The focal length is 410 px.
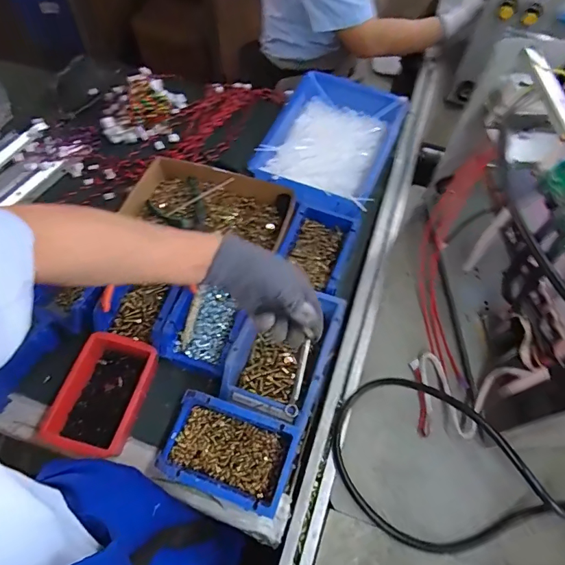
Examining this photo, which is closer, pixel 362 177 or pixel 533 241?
pixel 533 241

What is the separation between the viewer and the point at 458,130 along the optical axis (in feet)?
2.091

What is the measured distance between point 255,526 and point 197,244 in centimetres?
35.2

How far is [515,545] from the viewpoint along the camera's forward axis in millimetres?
531

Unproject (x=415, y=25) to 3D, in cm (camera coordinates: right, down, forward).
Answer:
(30.5, -59.1, 94.6)

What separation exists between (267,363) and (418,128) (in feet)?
2.111

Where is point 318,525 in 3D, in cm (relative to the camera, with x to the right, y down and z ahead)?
(4.7, 31.7, 53.6)

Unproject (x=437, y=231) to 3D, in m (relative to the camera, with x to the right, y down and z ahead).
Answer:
(0.257, -0.085, 0.683)

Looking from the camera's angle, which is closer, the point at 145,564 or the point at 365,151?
the point at 145,564

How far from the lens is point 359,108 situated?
0.812 m

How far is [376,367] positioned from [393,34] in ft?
2.575

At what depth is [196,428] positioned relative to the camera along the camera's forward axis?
53.7 centimetres

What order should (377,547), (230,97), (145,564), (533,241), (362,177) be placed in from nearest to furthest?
(145,564), (533,241), (377,547), (362,177), (230,97)

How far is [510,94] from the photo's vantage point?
1.739 feet

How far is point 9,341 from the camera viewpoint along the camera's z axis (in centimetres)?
29.6

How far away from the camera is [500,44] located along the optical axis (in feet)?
1.752

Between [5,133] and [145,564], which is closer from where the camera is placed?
[145,564]

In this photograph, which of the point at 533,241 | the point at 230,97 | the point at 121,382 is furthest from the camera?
the point at 230,97

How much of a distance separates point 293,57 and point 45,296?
89.2 centimetres

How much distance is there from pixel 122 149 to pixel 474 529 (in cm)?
86.2

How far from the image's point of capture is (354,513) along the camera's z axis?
0.542m

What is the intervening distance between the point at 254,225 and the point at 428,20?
2.215ft

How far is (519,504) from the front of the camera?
21.54 inches
